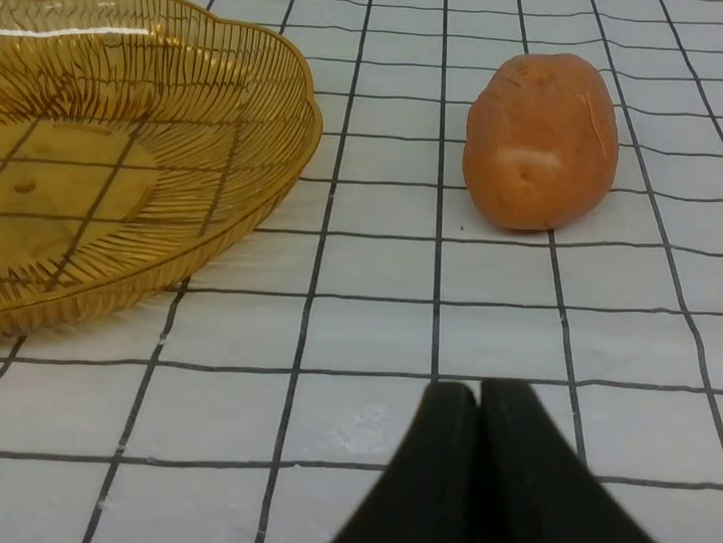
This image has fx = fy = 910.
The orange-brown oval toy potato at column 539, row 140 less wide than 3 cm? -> no
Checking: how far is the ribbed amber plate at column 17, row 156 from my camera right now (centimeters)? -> 40.6
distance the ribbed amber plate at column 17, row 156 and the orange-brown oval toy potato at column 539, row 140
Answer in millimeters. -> 233
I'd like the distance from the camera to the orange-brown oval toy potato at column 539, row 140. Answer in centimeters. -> 35.2
